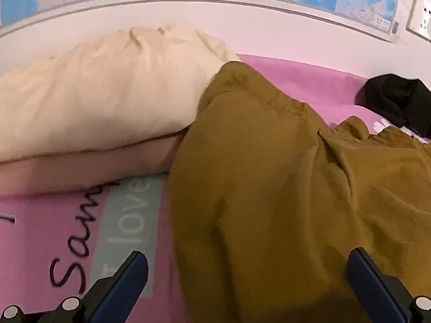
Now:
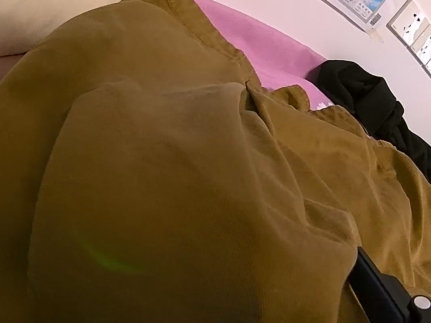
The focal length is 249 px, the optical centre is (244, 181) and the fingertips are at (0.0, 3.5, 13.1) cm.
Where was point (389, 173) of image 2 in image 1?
out of view
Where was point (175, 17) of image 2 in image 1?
[246, 92]
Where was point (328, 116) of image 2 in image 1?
[385, 138]
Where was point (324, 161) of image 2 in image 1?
[394, 179]
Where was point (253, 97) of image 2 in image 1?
[330, 147]
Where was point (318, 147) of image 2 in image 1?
[386, 170]
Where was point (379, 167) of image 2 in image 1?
out of view
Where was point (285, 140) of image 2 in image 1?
[362, 178]
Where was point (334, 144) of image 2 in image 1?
[397, 162]
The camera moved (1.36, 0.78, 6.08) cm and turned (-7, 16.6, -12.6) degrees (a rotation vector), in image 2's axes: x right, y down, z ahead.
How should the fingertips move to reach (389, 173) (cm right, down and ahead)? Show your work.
In image 1: out of view, so can't triangulate
Estimated depth ≈ 23.2 cm
Right of the camera ≈ 15.3 cm
Down from the camera ≈ -0.9 cm
From the fingertips = (right, down, depth) - fingertips = (15.3, -0.9, 23.2) - (0.0, 3.5, 13.1) = (15.3, -4.4, 10.1) cm
Between the fingers? no
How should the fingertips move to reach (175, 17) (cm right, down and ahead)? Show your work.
In image 1: (246, 92)
Lens distortion: too large to triangulate
Estimated depth ≈ 15.4 cm
Right of the camera ≈ -5.2 cm
Down from the camera ≈ -12.5 cm
From the fingertips = (right, down, depth) - fingertips = (-5.2, -12.5, 15.4) - (0.0, 3.5, 13.1) = (-5.2, -16.0, 2.3) cm
Between the fingers? no
